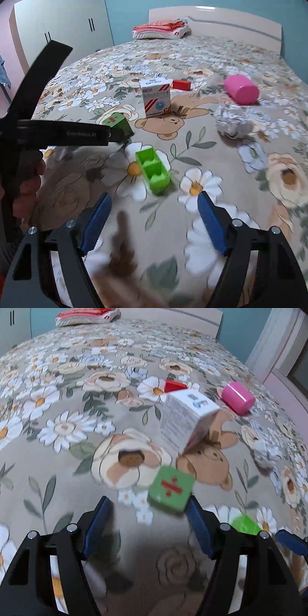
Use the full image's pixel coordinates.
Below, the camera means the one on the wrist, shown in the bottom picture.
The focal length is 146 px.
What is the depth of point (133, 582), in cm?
7.8
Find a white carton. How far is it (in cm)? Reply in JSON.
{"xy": [185, 419], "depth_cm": 12.7}
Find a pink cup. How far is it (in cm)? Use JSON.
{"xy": [238, 398], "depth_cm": 21.4}
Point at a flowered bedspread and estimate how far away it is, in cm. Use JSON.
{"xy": [55, 426], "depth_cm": 14.4}
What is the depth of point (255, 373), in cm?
108.3
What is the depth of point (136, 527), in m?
0.105
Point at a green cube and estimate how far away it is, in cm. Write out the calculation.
Pixel: (170, 489)
Endpoints: (154, 480), (189, 496)
Size in pixels = sqrt((189 - 154)^2 + (496 - 480)^2) = 38 px
Physical size: about 2.9 cm
Distance = focal length * physical size / size in pixels = 146 * 2.9 / 38 = 11.1 cm
